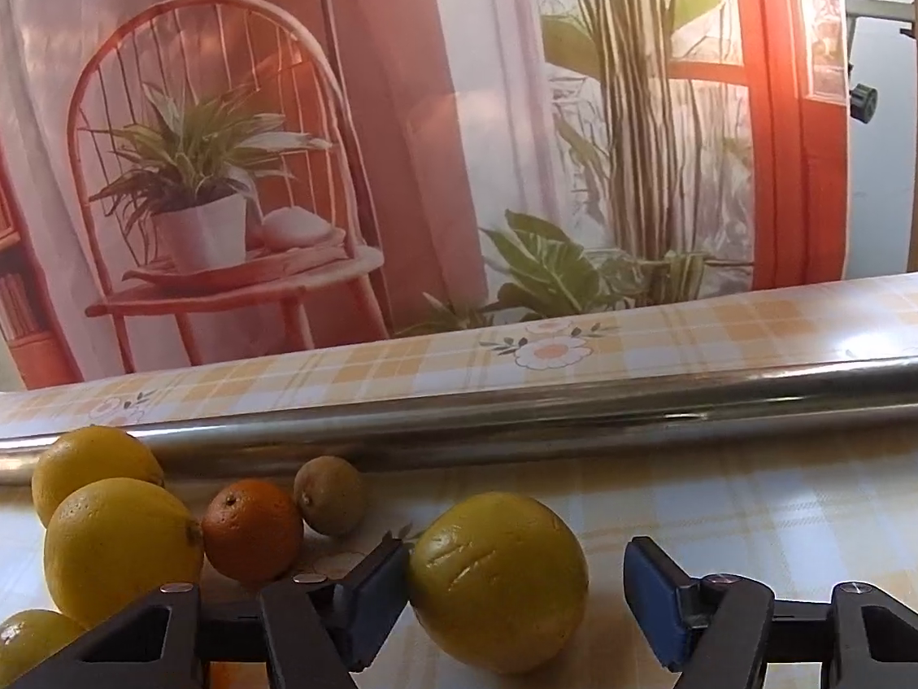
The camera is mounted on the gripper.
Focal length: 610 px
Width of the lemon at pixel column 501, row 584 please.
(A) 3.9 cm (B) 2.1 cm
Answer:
A
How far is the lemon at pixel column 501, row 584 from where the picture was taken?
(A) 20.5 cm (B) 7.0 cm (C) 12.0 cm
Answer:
C
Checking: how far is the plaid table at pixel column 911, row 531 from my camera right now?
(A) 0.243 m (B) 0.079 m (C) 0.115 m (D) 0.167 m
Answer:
D
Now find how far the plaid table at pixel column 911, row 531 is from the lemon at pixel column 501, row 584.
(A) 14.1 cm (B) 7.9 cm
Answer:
A
